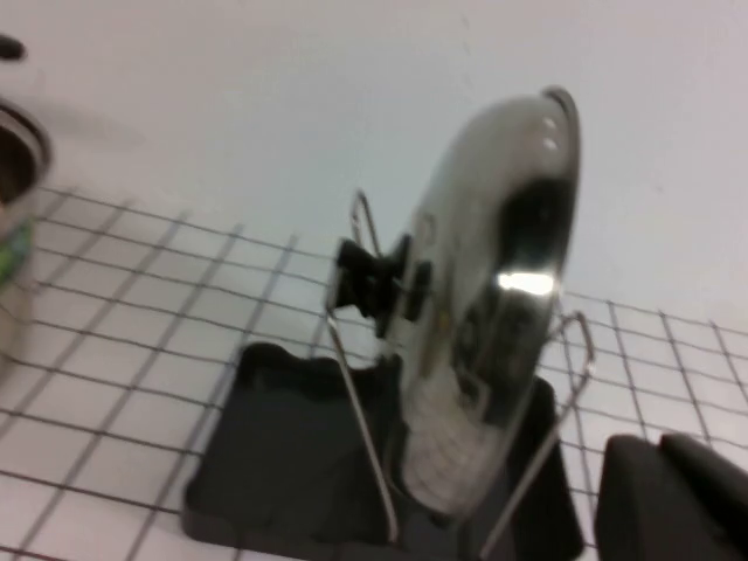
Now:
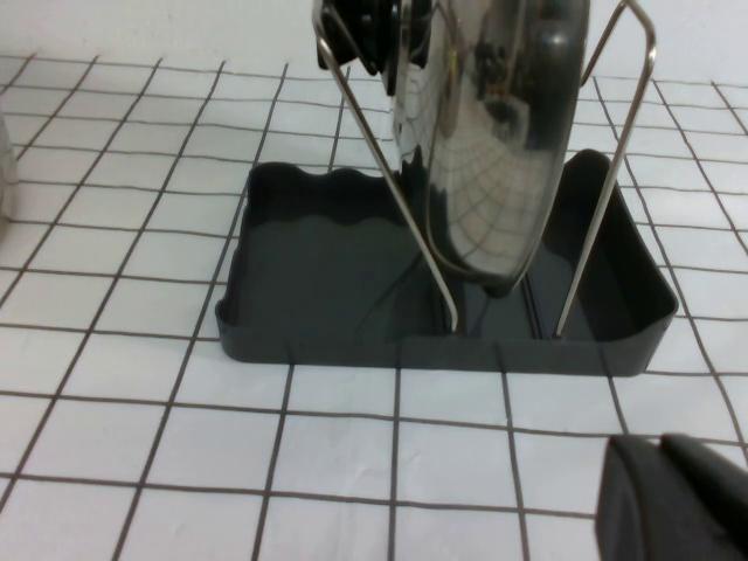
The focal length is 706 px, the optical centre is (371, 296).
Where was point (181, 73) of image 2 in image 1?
[200, 230]
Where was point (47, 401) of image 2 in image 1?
[11, 555]
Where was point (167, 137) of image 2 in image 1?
[175, 294]
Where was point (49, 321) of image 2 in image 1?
[31, 471]
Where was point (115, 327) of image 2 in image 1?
[86, 486]
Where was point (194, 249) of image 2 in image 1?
[175, 414]
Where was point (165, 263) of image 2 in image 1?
[146, 425]
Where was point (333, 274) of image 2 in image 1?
[295, 460]
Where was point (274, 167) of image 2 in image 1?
[264, 347]
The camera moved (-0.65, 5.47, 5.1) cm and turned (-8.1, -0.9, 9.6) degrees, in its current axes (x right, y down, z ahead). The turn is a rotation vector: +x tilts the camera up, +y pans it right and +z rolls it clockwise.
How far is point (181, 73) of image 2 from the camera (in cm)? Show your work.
Match in image 1: (200, 230)
Lens distortion: small
Corrected for the turn = (200, 230) rotated by (8.1, 0.9, -9.6) degrees = (191, 158)
Disparity in y = 158 − 73 = 85 px
Pixels from centre = 158 − 296 = -138 px
Depth = (focal length × move down − pixels from centre × move ahead) ÷ disparity = (706 × 5.47 − (-138) × 5.1) ÷ 85 = (3861.82 − (-703.8)) ÷ 85 = 4565.62 ÷ 85 = 53.7 cm
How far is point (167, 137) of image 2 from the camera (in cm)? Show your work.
Match in image 1: (175, 294)
Lens distortion: small
Corrected for the turn = (175, 294) rotated by (8.1, 0.9, -9.6) degrees = (180, 226)
Disparity in y = 226 − 137 = 89 px
Pixels from centre = 226 − 296 = -70 px
Depth = (focal length × move down − pixels from centre × move ahead) ÷ disparity = (706 × 5.47 − (-70) × 5.1) ÷ 89 = (3861.82 − (-357)) ÷ 89 = 4218.82 ÷ 89 = 47.4 cm
